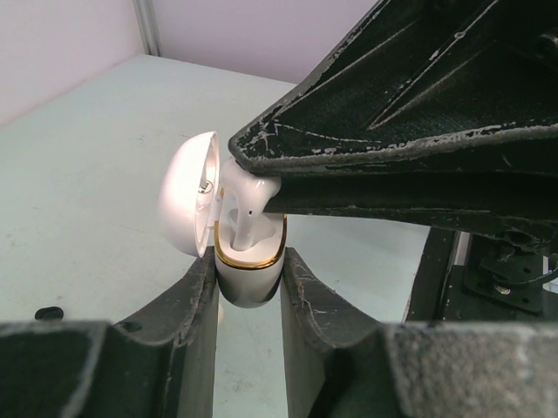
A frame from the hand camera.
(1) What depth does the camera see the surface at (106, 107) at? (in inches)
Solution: approx. 26.5 in
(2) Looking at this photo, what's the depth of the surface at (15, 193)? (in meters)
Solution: approx. 0.500 m
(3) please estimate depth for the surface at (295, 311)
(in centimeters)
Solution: approx. 8.9 cm
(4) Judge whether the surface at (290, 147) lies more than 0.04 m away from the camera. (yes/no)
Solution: yes
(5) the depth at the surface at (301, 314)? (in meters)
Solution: approx. 0.083 m
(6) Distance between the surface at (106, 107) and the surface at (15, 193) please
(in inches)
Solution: approx. 9.6 in
